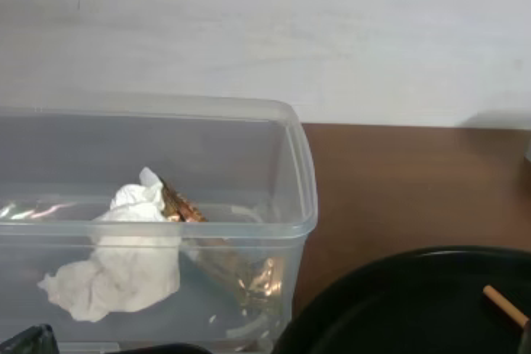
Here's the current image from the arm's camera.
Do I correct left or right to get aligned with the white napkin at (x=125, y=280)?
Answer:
left
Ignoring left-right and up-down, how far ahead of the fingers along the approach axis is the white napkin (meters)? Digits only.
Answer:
0.134
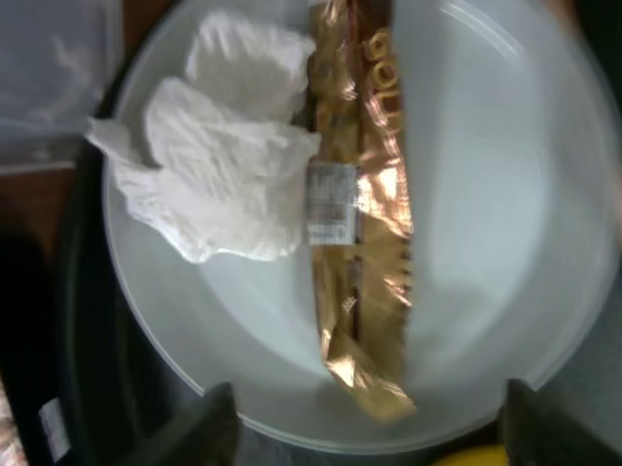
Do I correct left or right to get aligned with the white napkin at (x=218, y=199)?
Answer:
left
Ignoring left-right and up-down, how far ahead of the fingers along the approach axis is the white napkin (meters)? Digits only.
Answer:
0.056
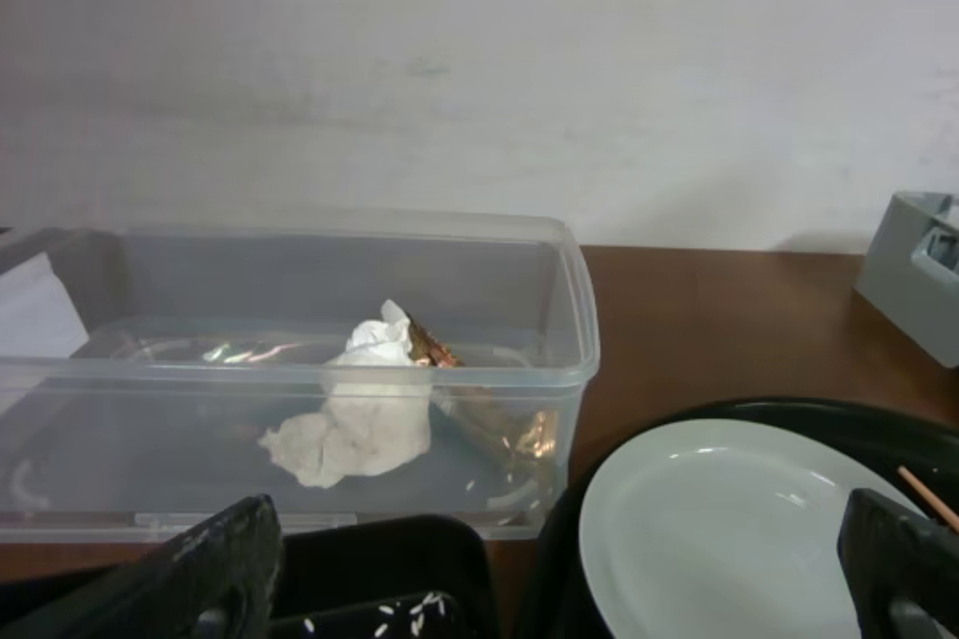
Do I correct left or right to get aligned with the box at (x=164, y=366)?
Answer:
left
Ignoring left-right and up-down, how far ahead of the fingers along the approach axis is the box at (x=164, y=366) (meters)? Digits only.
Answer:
0.125
